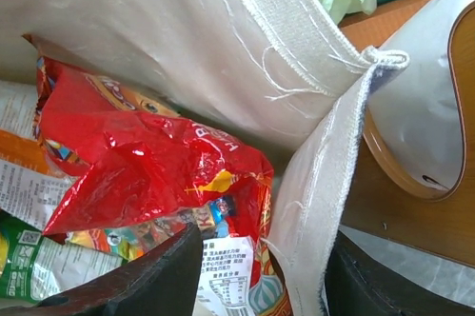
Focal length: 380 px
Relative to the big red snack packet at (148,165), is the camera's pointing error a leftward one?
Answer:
no
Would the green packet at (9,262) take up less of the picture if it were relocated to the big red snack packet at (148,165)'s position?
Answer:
no
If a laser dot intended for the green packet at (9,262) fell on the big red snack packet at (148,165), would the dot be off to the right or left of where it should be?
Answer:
right
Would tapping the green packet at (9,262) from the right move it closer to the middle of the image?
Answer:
no
